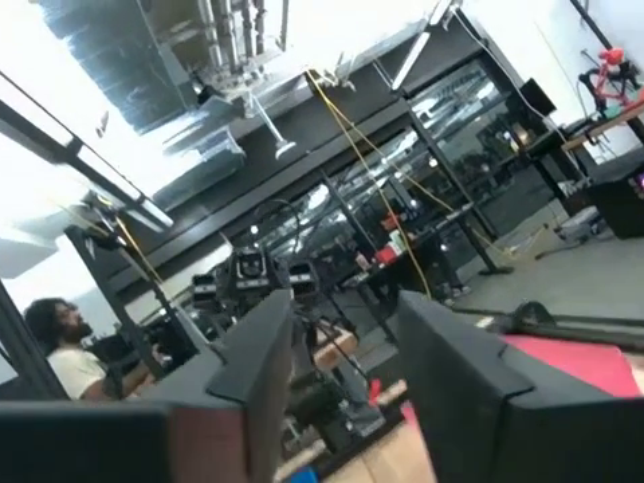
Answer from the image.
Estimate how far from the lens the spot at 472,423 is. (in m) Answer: Looks like 0.070 m.
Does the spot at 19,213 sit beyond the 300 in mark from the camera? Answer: Nope.
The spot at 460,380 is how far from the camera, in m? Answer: Roughly 0.073 m from the viewpoint.
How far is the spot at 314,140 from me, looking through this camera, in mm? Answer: Close to 5165 mm.
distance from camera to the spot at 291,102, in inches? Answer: It's 198.5 in away.
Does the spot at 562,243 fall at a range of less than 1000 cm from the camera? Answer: Yep.
